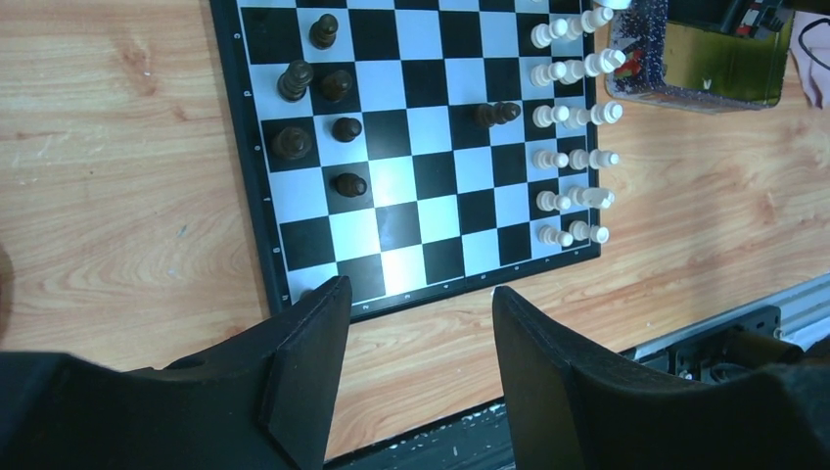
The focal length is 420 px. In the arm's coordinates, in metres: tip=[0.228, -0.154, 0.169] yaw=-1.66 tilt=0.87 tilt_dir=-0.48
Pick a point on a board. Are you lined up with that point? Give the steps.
Board: pixel (431, 239)
Going straight down, the gripper lands at: (333, 247)
Offset right in the picture ~ 0.071 m
Offset up in the picture ~ 0.004 m
Picture right, in the arm's axes = (cos(yaw), sin(yaw)) = (cos(-1.66), sin(-1.66)) = (-0.089, -0.996)
Picture up, in the arm's axes = (-sin(yaw), cos(yaw)) = (0.996, -0.089)
Move = offset right * picture right + offset up * picture up = 0.071 * (-0.089, -0.996) + 0.004 * (0.996, -0.089) = (-0.002, -0.071) m
Target = tip + move = (0.228, -0.154) + (-0.002, -0.071) = (0.226, -0.225) m
Distance to move = sqrt((-0.002)**2 + (-0.071)**2) = 0.071 m
Lined up (within 0.02 m)? 0.071 >= 0.02, so no
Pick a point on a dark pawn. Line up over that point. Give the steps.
Dark pawn: pixel (292, 83)
Going straight down, the gripper lands at: (333, 247)
Offset right in the picture ~ -0.030 m
Offset up in the picture ~ 0.096 m
Picture right, in the arm's axes = (cos(yaw), sin(yaw)) = (cos(-1.66), sin(-1.66)) = (-0.089, -0.996)
Picture up, in the arm's axes = (-sin(yaw), cos(yaw)) = (0.996, -0.089)
Move = offset right * picture right + offset up * picture up = -0.030 * (-0.089, -0.996) + 0.096 * (0.996, -0.089) = (0.098, 0.021) m
Target = tip + move = (0.228, -0.154) + (0.098, 0.021) = (0.326, -0.133) m
Distance to move = sqrt(0.098**2 + 0.021**2) = 0.100 m
Already lined up (within 0.02 m)? 0.100 >= 0.02, so no
